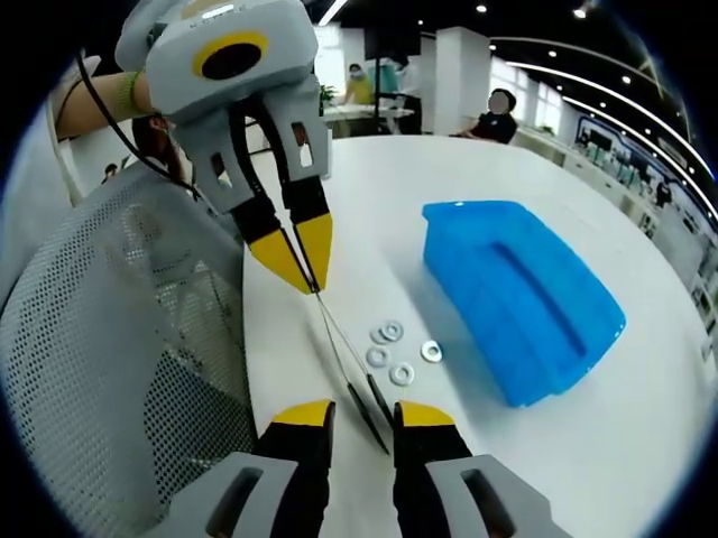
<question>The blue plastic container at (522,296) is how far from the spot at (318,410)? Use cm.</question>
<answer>approx. 18.9 centimeters</answer>
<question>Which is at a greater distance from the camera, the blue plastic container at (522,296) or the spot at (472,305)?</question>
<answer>the blue plastic container at (522,296)</answer>
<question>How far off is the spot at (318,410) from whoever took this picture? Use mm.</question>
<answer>approx. 90 millimeters</answer>
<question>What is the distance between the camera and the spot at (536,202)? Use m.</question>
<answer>approx. 0.332 meters</answer>
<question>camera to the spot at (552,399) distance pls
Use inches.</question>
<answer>approx. 4.5 inches</answer>
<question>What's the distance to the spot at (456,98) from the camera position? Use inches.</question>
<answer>approx. 97.3 inches</answer>
